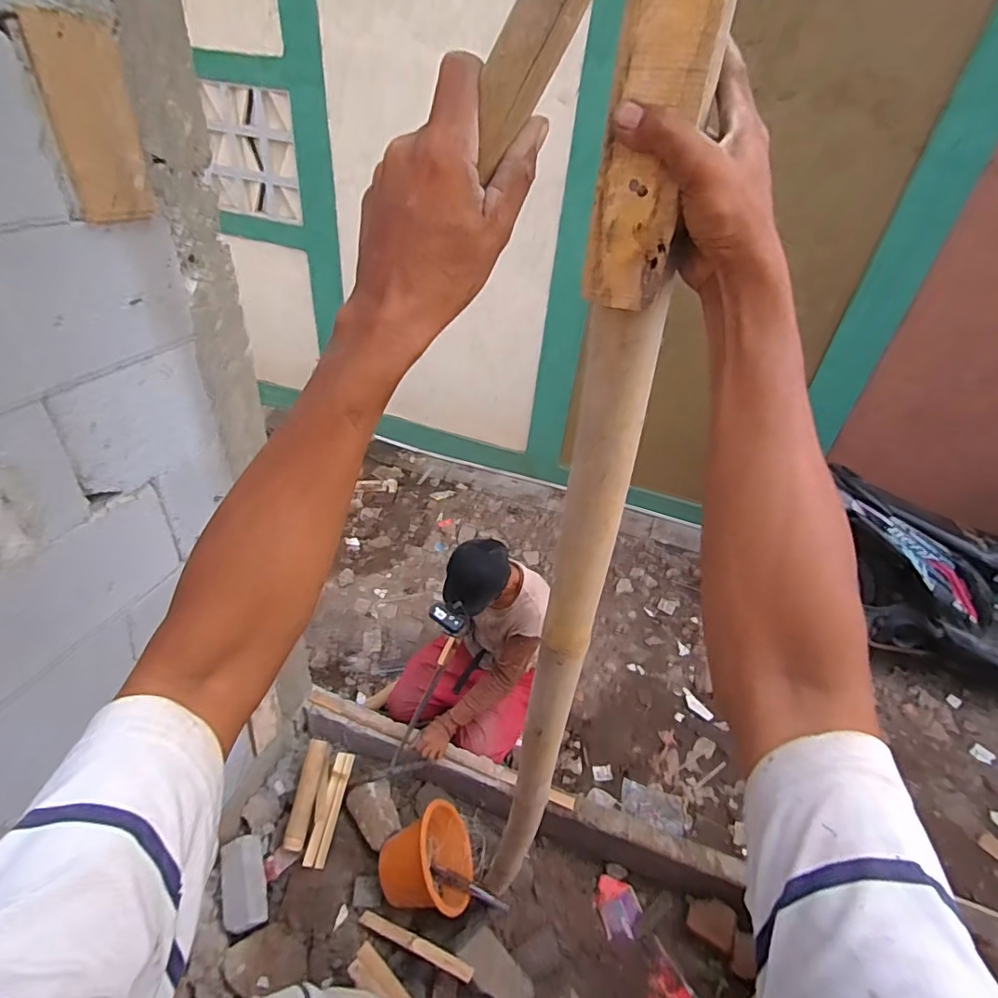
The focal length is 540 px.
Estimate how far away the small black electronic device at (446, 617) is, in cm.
149.2
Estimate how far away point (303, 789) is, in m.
1.50
